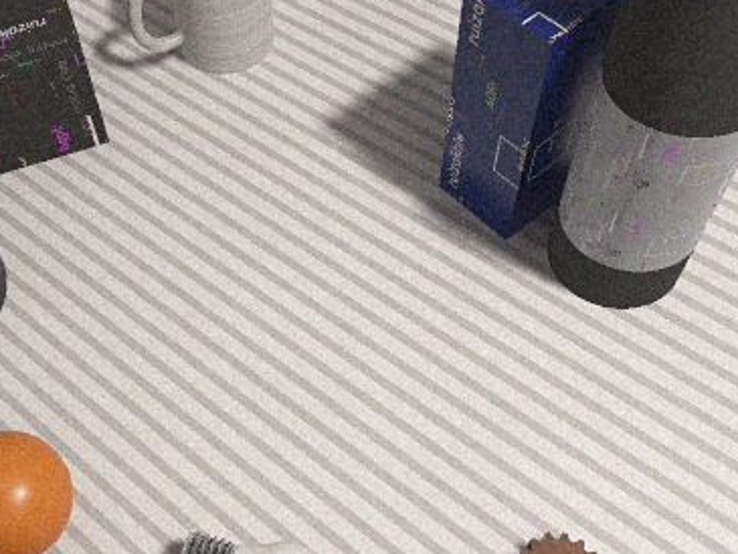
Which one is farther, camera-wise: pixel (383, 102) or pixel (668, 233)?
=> pixel (383, 102)
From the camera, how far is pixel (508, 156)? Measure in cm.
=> 56.1 centimeters
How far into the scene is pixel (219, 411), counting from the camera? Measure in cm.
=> 54.9 centimeters
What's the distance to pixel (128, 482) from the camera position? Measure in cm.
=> 52.4 centimeters
